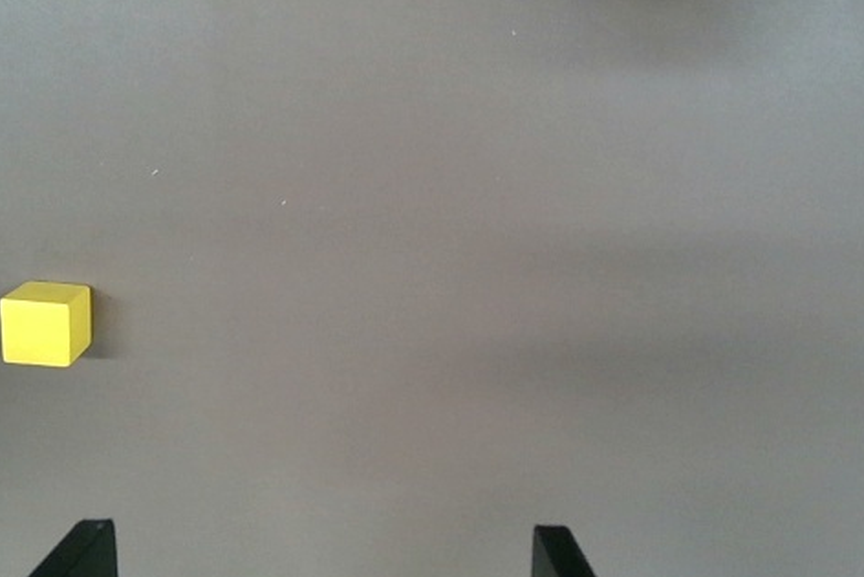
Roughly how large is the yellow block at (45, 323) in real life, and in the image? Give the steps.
Physical span: about 6.4 cm
Edge pixels: (45, 283), (45, 365)
Span in pixels = 365 - 283 = 82 px
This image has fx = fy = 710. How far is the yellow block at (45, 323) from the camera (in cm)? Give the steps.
Depth = focal length * physical span / span in pixels = 710 * 6.4 / 82 = 55.4 cm
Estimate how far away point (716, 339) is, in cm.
58.5
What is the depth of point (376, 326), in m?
0.571
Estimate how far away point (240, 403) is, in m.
0.586
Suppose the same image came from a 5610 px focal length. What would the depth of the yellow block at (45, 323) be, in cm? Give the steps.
Depth = focal length * physical span / span in pixels = 5610 * 6.4 / 82 = 437.9 cm
